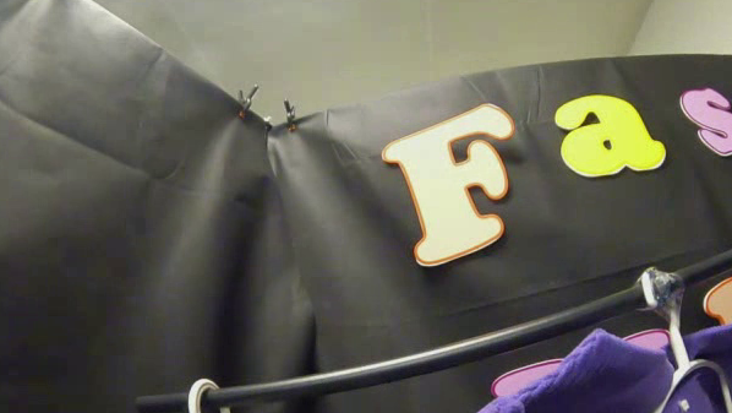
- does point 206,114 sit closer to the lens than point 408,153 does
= Yes
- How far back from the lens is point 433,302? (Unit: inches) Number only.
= 24.1
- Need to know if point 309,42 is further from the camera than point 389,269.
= Yes
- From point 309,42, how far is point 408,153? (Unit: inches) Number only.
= 43.0
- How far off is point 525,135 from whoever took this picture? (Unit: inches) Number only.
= 28.4
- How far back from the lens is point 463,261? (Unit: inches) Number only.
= 25.0
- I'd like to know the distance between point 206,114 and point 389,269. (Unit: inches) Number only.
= 18.3
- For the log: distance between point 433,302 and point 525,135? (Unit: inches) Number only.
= 16.3
